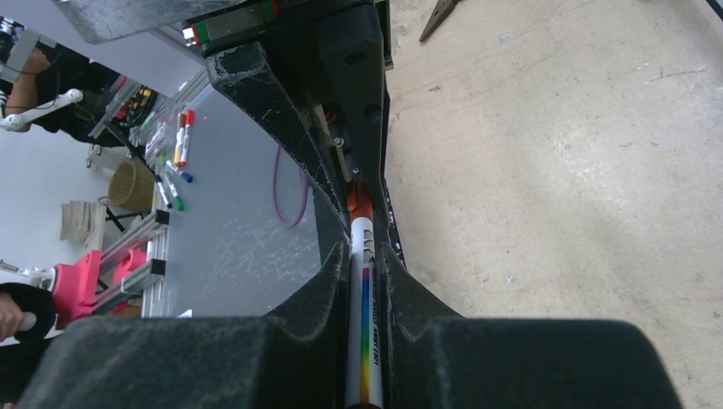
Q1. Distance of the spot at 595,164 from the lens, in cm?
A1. It's about 30.3 cm away.

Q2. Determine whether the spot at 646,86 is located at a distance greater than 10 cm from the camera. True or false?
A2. True

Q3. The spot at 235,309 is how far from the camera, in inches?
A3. About 21.2 in.

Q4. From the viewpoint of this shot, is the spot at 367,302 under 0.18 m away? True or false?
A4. True

